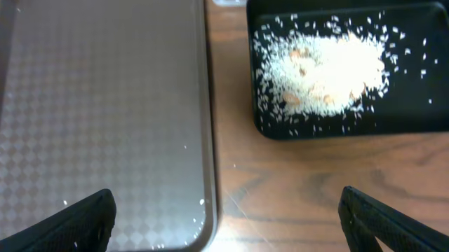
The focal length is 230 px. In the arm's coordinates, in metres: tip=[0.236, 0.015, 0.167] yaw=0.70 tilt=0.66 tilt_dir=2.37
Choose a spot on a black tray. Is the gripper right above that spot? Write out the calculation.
Black tray: at (421, 119)
Where the gripper would land: (233, 189)
Error right in the picture ≈ 0.218 m
Error up in the picture ≈ 0.080 m
Picture right, in the arm's axes = (cos(yaw), sin(yaw)) = (cos(0.70), sin(0.70)) = (0.765, 0.644)
Picture up, in the arm's axes = (-sin(yaw), cos(yaw)) = (-0.644, 0.765)
Move = error right × picture right + error up × picture up = 0.218 × (0.765, 0.644) + 0.080 × (-0.644, 0.765) = (0.115, 0.202) m
Goal = tip + move = (0.236, 0.015) + (0.115, 0.202) = (0.351, 0.217) m
Length of the move = √(0.115² + 0.202²) = 0.232 m
Lined up (within 0.02 m)? 0.232 ≥ 0.02, so no
